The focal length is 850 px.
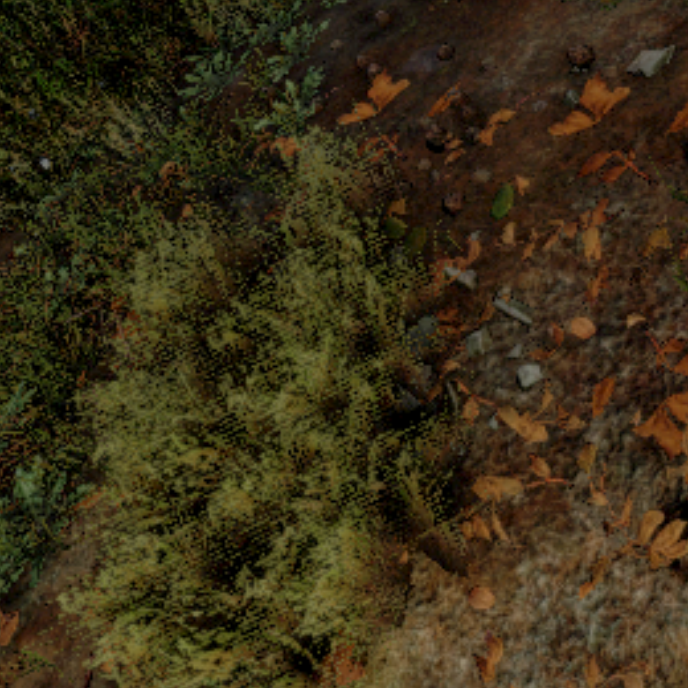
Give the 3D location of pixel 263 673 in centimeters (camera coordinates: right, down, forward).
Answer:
(-11, 53, 159)

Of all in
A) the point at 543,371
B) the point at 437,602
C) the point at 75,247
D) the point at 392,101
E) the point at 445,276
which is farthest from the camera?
the point at 75,247

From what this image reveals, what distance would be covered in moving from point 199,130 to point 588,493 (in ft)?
7.29

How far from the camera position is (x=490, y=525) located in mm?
1648

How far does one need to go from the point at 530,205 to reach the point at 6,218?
2.43m

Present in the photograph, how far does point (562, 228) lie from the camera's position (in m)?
1.91

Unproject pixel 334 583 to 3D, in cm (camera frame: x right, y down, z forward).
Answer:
(0, 40, 160)

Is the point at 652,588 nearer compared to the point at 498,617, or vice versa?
the point at 652,588

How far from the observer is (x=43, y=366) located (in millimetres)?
2649

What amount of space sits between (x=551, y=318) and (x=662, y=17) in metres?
0.98

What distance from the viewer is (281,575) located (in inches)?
70.3

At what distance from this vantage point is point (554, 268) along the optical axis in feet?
6.13

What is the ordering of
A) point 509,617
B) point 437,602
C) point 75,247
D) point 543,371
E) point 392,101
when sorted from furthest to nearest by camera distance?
point 75,247 > point 392,101 > point 543,371 > point 437,602 > point 509,617

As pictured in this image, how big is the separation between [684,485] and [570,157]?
903mm

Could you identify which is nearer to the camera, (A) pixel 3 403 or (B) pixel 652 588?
(B) pixel 652 588

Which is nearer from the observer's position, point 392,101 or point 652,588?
point 652,588

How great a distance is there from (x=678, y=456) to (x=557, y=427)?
25 cm

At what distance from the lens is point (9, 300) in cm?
299

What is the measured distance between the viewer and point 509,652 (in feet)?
4.95

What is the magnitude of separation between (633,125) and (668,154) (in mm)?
153

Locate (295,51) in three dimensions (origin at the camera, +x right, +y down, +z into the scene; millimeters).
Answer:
(-181, -1121, 3153)

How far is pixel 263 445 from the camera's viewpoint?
1870mm

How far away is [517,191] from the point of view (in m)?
2.06
